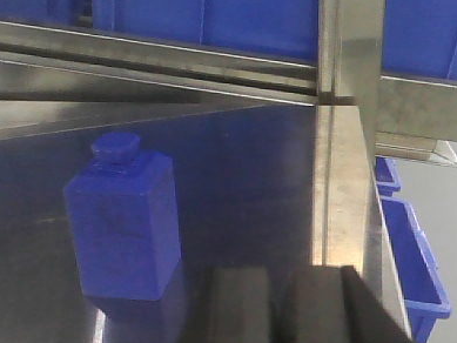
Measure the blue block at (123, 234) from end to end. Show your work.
Actual size ≈ 9.2 cm
Edge pixels: (114, 132), (129, 298)
Apparent size = √((129 - 114)² + (298 - 132)²) = 167 px
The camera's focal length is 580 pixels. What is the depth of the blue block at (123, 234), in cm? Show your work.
Distance from the camera = focal length × actual size / apparent size = 580 × 9.2 / 167 = 32.0 cm
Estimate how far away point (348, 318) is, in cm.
9.8
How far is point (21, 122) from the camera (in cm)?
55.5
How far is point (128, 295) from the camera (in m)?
0.320
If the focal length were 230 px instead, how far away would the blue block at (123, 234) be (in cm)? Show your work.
Distance from the camera = focal length × actual size / apparent size = 230 × 9.2 / 167 = 12.7 cm
